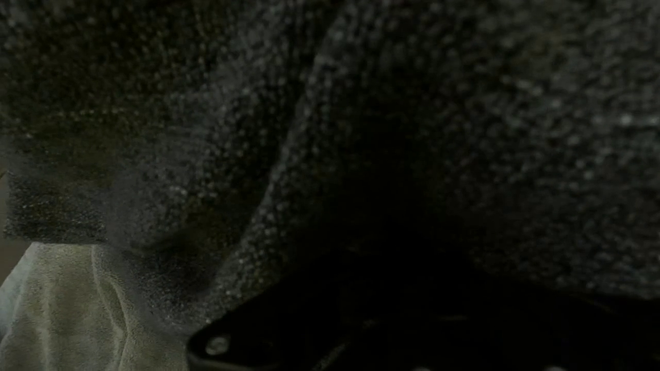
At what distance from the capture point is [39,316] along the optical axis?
441 mm

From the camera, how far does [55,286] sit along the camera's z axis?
0.45 metres

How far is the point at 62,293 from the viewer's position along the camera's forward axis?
1.467 feet

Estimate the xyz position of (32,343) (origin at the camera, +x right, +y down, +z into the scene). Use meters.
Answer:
(-0.345, 0.180, 0.436)

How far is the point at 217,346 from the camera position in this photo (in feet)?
0.28

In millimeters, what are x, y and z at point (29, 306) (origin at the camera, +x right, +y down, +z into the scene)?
(-353, 140, 442)

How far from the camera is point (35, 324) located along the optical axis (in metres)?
0.44

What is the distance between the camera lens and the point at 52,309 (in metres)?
0.44

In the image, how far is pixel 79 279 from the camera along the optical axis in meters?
0.45

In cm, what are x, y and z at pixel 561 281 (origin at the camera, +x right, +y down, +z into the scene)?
(5.9, 2.4, 9.8)

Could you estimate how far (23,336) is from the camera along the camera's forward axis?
1.435 feet

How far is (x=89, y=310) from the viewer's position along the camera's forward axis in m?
0.45
